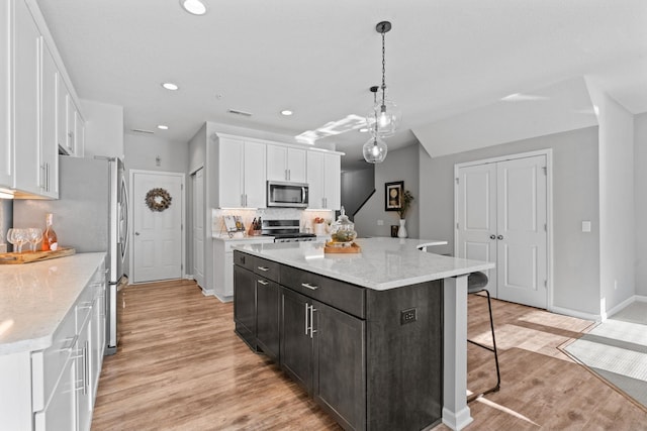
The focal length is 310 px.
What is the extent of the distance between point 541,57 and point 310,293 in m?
3.07

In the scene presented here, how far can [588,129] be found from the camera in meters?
3.72

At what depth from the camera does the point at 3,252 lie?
2.24 meters

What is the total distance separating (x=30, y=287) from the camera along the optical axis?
1.41 m

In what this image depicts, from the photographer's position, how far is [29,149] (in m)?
1.85

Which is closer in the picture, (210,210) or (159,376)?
(159,376)

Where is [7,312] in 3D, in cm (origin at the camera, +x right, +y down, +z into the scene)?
(-106, 32, 104)

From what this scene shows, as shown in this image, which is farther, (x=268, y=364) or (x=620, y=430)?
(x=268, y=364)

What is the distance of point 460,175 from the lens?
200 inches

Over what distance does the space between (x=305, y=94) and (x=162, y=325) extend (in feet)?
10.5

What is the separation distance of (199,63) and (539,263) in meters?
4.77

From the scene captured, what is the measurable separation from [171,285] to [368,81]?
471 cm

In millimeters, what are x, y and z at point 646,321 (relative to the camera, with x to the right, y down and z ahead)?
(3779, 1242, 3623)

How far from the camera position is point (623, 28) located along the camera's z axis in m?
2.47

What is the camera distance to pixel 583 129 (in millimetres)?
3760

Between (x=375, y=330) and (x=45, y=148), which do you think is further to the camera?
(x=45, y=148)

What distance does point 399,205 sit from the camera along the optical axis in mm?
6672

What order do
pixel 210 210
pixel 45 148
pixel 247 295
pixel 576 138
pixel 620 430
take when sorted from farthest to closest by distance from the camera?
pixel 210 210
pixel 576 138
pixel 247 295
pixel 45 148
pixel 620 430

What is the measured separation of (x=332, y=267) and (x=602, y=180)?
3834 mm

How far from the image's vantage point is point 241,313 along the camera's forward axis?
305 centimetres

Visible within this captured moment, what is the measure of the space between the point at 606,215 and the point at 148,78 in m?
5.54

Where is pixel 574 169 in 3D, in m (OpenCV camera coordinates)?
(3.11, -0.58, 3.84)

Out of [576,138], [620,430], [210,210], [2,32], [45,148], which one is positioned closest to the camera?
[2,32]
